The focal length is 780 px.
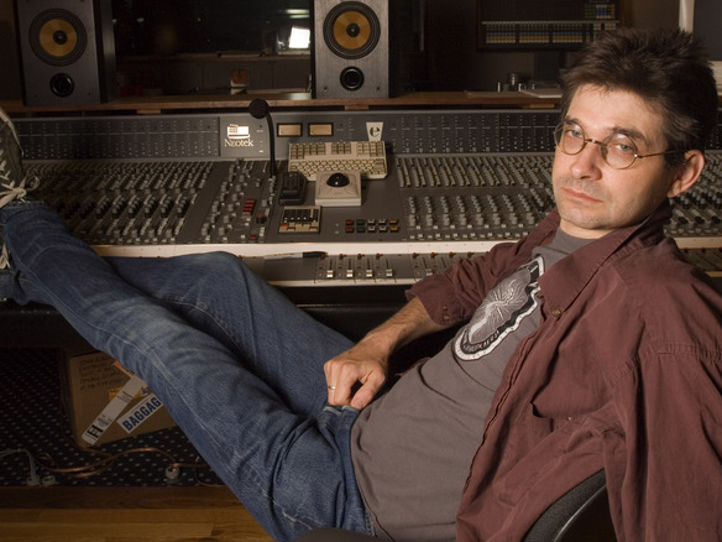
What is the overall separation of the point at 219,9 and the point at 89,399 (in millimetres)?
3951

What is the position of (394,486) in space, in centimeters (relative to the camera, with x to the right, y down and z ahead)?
(5, 34, 121)

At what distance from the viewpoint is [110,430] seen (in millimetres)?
2277

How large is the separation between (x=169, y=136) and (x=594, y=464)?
63.3 inches

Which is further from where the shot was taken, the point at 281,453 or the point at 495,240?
the point at 495,240

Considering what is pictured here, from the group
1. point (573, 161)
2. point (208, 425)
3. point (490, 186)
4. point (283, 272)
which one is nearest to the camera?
point (573, 161)

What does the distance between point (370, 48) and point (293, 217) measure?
68 cm

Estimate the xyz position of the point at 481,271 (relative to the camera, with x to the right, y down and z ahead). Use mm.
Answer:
(224, 1, 1452)

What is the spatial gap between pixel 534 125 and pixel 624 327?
132 cm

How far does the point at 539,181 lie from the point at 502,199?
0.56 feet

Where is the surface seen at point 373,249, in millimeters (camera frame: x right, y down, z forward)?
(27, -46, 1646)

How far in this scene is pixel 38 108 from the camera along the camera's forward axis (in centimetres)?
216

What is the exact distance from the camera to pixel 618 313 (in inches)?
36.7

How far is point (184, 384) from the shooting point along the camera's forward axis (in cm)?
135

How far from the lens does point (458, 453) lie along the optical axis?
1.17 meters

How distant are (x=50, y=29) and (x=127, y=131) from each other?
362mm

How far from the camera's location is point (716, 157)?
6.88 feet

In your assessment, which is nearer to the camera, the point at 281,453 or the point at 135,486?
the point at 281,453

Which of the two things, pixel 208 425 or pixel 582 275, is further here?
pixel 208 425

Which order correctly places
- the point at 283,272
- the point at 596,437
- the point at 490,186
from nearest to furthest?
the point at 596,437
the point at 283,272
the point at 490,186

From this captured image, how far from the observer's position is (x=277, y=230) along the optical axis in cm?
171

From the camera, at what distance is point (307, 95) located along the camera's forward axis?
230 centimetres

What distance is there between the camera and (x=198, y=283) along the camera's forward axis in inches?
62.3
